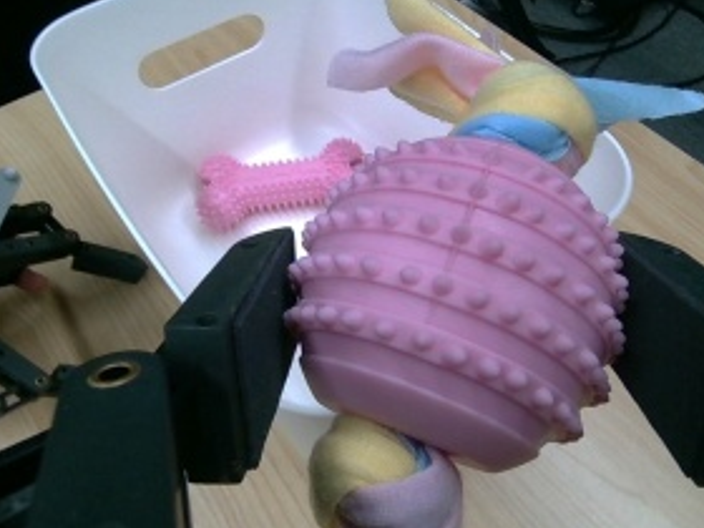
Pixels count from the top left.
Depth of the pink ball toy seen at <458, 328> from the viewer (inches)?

2.7 inches

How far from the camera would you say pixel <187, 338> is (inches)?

2.7 inches

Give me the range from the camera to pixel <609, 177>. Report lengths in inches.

8.9 inches

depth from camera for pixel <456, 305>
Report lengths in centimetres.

6.8 centimetres

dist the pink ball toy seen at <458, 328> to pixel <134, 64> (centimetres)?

31.4 centimetres

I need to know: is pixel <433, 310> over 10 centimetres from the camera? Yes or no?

No

